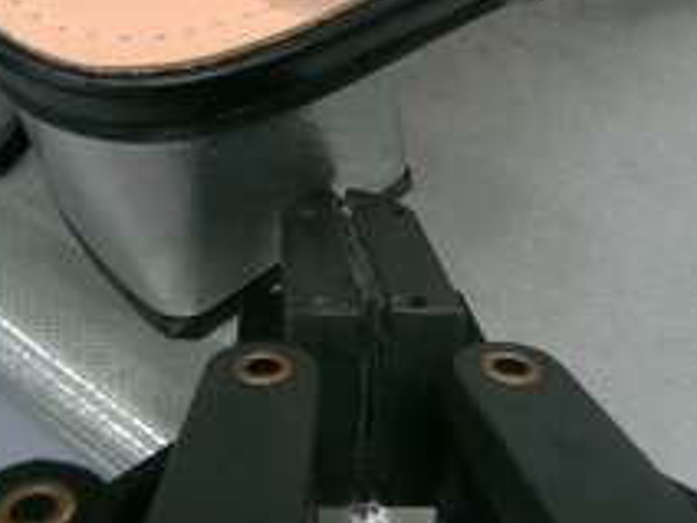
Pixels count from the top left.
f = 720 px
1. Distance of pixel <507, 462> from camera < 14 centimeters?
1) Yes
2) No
1
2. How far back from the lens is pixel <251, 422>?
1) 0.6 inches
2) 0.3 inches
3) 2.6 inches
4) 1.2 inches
3
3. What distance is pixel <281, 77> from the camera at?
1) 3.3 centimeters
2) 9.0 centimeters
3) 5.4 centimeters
2
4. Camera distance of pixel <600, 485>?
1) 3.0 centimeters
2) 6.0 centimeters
2
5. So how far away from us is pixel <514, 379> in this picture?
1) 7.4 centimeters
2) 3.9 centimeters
1
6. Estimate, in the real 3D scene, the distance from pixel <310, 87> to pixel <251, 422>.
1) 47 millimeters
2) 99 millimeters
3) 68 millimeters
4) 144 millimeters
1
